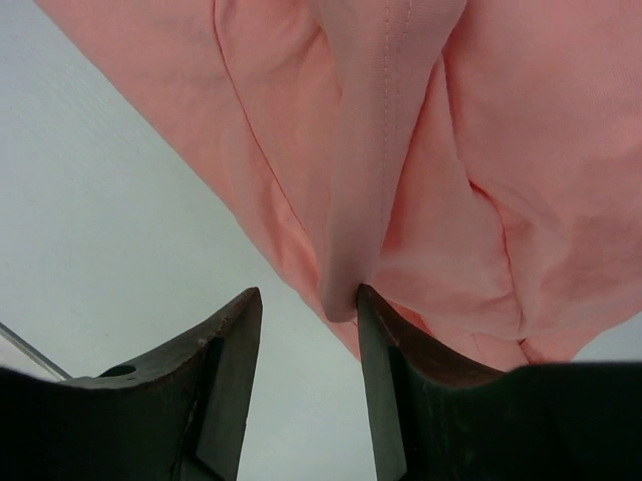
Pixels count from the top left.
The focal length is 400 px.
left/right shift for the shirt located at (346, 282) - right: 0.015 m
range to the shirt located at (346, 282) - 0.162 m
